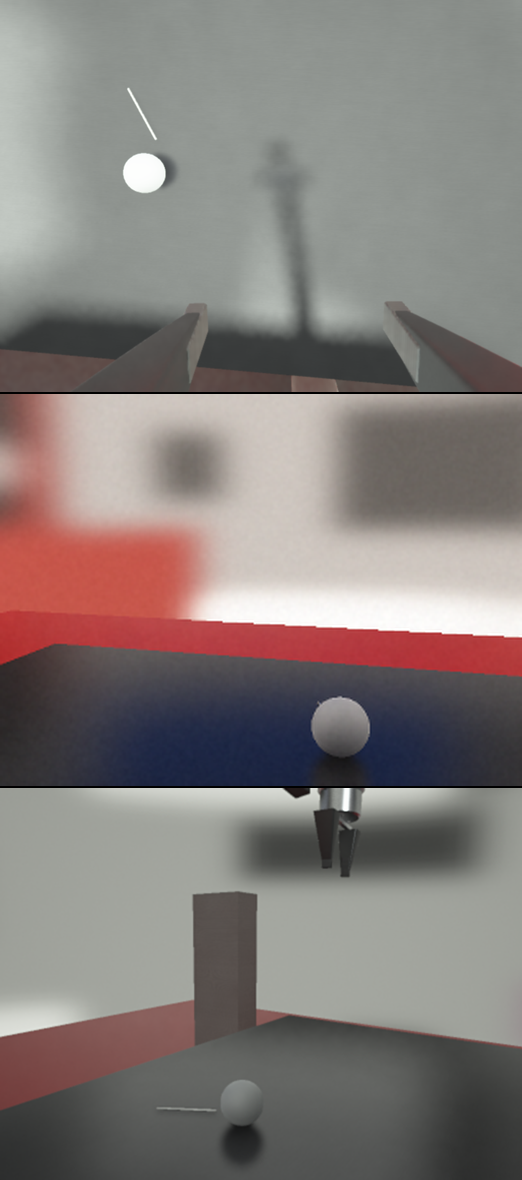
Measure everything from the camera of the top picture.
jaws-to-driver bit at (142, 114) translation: 20 cm to the left / 12 cm up / 35 cm forward
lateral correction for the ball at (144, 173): Left
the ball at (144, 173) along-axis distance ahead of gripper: 29 cm
